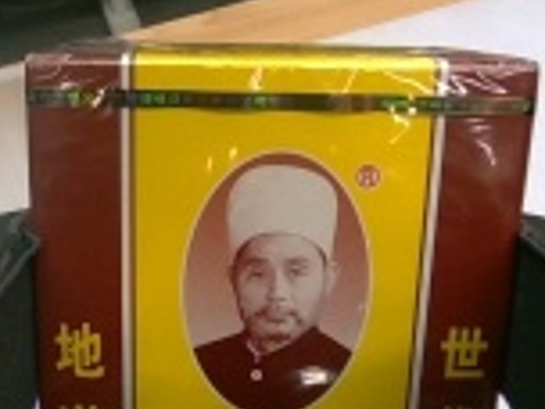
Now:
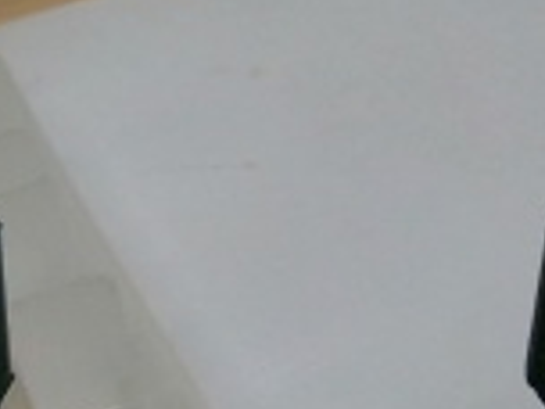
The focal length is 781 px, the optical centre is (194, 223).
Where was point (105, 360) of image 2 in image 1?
out of view
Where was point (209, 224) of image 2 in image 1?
hidden
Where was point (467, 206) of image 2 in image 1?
out of view
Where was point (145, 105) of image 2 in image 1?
hidden
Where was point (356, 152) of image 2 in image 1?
out of view
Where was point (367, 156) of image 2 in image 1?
out of view
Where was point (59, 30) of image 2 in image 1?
hidden
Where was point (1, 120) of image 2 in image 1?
hidden
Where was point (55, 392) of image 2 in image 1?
out of view
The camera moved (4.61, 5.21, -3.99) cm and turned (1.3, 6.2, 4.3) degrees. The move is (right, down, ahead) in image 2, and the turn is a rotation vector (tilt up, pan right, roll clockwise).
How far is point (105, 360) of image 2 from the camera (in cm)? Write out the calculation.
In image 1: out of view, so can't triangulate
Estimated depth ≈ 23.7 cm
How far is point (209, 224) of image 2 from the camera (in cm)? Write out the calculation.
In image 1: hidden, so can't triangulate
Estimated depth ≈ 31.0 cm
